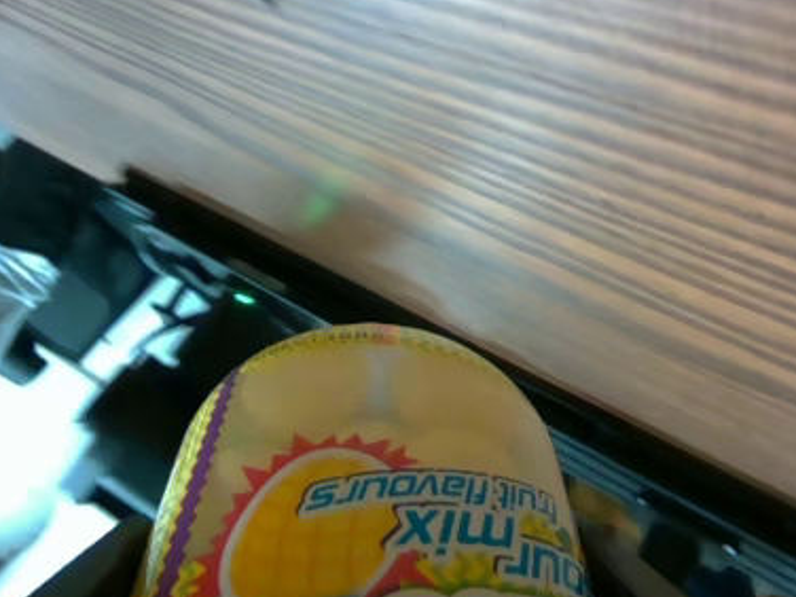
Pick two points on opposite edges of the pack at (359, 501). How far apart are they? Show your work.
Real size ≈ 4.9 cm
Edges: (161, 501), (568, 501)
Apparent size = 568 - 161 = 407 px
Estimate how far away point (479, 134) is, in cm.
19.4
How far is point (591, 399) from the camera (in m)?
0.305
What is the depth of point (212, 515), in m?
0.074
